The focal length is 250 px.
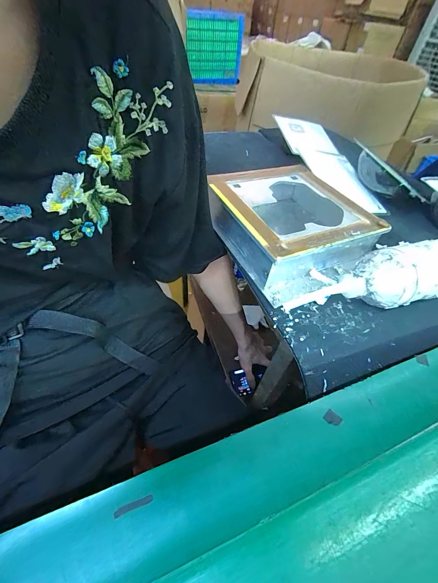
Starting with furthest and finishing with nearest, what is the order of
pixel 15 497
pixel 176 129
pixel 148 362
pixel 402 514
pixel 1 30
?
pixel 148 362, pixel 15 497, pixel 176 129, pixel 402 514, pixel 1 30

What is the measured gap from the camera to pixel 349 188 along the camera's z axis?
0.545 meters

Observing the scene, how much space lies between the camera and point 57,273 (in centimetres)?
28.6

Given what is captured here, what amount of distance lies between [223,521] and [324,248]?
0.925 feet

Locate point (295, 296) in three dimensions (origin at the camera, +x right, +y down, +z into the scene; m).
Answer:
(0.101, 0.006, 0.332)

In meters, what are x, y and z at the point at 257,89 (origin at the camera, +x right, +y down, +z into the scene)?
(0.124, -0.654, 0.819)

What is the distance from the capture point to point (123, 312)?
1.219ft

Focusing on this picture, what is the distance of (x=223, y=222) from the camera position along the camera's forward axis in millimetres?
382

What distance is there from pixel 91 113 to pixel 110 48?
4.4 cm

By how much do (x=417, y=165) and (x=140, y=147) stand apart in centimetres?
203.0

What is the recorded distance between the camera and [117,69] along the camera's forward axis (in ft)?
0.624

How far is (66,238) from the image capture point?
251mm

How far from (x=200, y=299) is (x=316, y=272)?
0.507 m

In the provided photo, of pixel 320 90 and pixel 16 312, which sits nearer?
pixel 16 312

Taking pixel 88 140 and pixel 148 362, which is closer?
pixel 88 140

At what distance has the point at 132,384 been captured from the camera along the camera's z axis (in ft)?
1.199

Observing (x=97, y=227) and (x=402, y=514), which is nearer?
(x=402, y=514)

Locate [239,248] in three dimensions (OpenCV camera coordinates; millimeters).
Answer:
(29, -61, 361)

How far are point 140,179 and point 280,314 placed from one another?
0.709 feet

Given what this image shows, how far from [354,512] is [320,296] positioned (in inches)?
8.61

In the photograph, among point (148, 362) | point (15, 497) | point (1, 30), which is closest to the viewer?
point (1, 30)

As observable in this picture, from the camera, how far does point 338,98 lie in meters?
0.744

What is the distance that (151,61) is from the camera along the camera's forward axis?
0.194m
